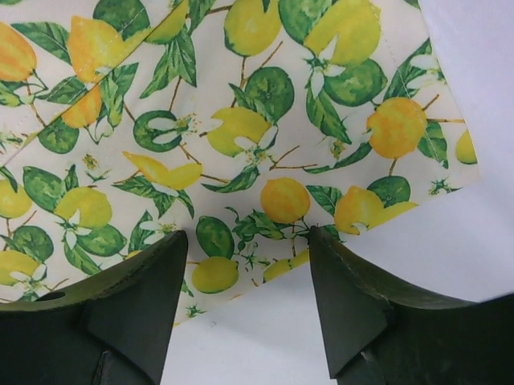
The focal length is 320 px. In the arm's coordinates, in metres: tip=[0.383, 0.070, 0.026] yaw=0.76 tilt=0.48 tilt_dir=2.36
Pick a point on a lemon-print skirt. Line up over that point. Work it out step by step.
Lemon-print skirt: pixel (242, 123)
Going straight down, the gripper lands at: (247, 235)
Offset right in the picture ≈ -0.001 m
Offset up in the picture ≈ 0.053 m
Picture right, in the arm's axes = (cos(yaw), sin(yaw)) = (cos(0.76), sin(0.76)) = (0.725, 0.689)
Picture up, in the arm's axes = (-sin(yaw), cos(yaw)) = (-0.689, 0.725)
Move = offset right × picture right + offset up × picture up = -0.001 × (0.725, 0.689) + 0.053 × (-0.689, 0.725) = (-0.037, 0.038) m
Target = tip + move = (0.383, 0.070) + (-0.037, 0.038) = (0.346, 0.108) m
Length of the move = √((-0.037)² + 0.038²) = 0.053 m
Lined up to begin with (within 0.02 m)? 0.053 ≥ 0.02, so no
